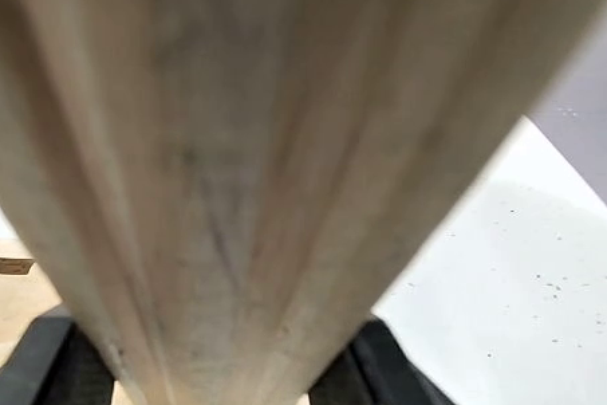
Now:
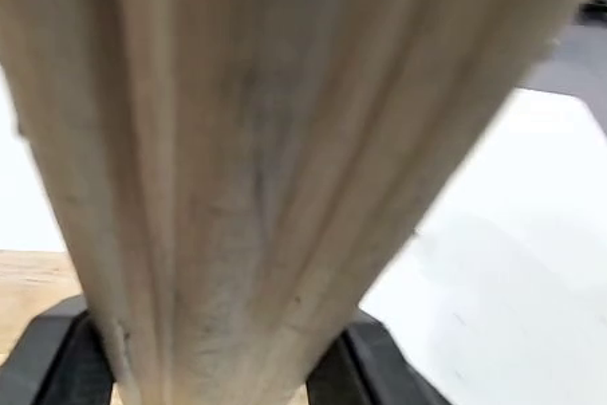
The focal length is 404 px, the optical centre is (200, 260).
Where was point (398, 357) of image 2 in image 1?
on the gripper
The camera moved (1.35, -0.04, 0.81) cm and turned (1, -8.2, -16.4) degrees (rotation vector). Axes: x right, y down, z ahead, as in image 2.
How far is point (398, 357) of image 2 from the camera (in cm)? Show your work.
Match in image 1: it moves with the camera, so can't triangulate
Depth by eye ≈ 6.5 cm
